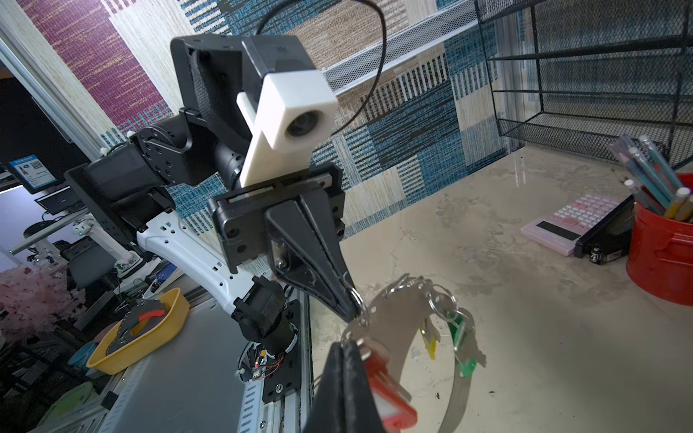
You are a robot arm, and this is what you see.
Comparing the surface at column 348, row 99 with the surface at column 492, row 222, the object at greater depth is the surface at column 348, row 99.
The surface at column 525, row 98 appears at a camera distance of 64.7 centimetres.
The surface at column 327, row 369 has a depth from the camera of 7.6 centimetres.
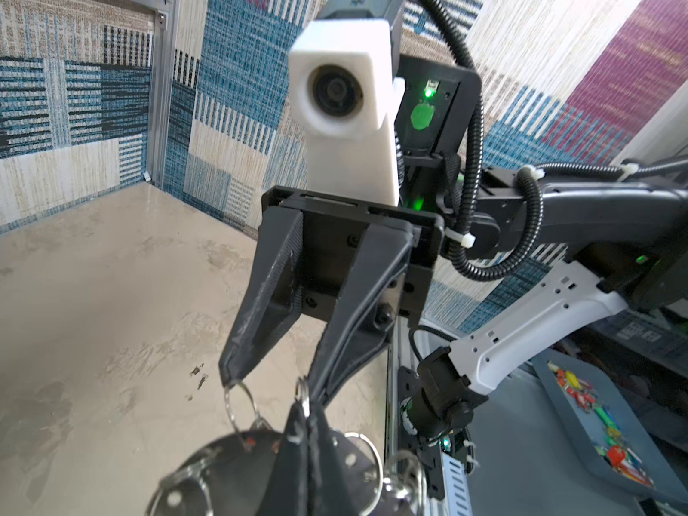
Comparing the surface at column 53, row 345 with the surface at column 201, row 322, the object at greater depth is the surface at column 201, row 322.
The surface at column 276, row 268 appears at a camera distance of 13.2 centimetres.
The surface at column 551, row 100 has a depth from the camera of 56.5 centimetres.
